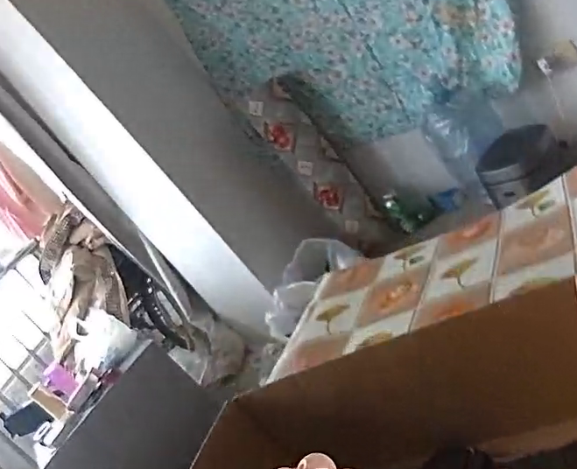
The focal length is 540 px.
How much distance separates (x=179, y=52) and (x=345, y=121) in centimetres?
74.4

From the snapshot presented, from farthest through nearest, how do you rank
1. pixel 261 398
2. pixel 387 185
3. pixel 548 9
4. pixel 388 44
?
1. pixel 387 185
2. pixel 388 44
3. pixel 548 9
4. pixel 261 398

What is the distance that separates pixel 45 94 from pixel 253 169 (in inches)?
34.26

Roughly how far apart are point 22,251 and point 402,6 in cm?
220.5

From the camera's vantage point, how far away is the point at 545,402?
324 mm

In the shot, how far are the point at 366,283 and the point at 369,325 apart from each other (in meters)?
0.12

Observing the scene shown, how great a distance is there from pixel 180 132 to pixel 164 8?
2.021 feet

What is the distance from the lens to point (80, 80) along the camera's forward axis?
1.72 metres

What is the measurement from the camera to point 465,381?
34.3 centimetres

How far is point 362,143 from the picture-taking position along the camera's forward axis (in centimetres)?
213.1

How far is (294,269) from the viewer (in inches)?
75.09

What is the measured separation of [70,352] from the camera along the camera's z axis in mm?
2013

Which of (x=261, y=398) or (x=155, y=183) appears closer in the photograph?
(x=261, y=398)

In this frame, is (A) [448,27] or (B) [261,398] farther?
(A) [448,27]

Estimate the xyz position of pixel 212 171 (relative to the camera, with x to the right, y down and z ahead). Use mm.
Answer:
(-281, -240, 1999)

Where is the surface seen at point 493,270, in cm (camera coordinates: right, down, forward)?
(22.4, 3.3, 56.2)

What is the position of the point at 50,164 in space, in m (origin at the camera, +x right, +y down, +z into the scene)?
(-0.876, -0.298, 1.870)

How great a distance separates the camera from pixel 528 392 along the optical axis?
325 mm

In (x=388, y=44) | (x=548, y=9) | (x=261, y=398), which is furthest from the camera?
(x=388, y=44)

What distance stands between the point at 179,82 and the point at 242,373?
3.864 feet

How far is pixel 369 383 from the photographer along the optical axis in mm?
376

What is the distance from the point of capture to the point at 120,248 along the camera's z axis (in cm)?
202.3
